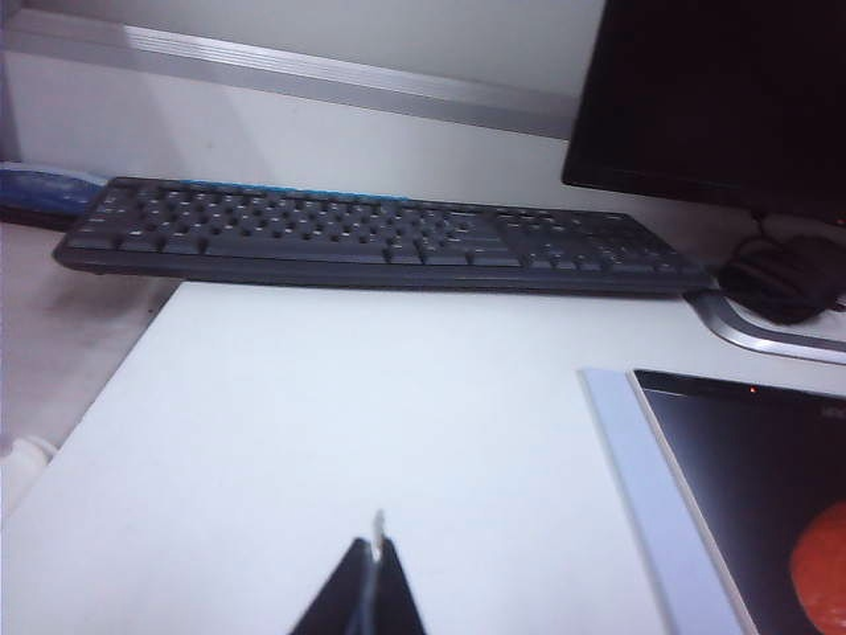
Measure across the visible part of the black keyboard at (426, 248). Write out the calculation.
Actual span ≈ 42.9 cm
Endpoints: (76, 222), (704, 269)
Apparent span = √((704 − 76)² + (269 − 222)²) = 630 px
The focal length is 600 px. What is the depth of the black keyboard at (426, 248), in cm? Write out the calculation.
Depth = focal length × actual span ÷ apparent span = 600 × 42.9 ÷ 630 = 40.9 cm
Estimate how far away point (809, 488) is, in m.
0.28
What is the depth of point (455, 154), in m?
0.57
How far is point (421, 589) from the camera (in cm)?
20.8
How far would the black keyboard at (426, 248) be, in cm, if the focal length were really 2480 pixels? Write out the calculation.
Depth = focal length × actual span ÷ apparent span = 2480 × 42.9 ÷ 630 = 168.9 cm
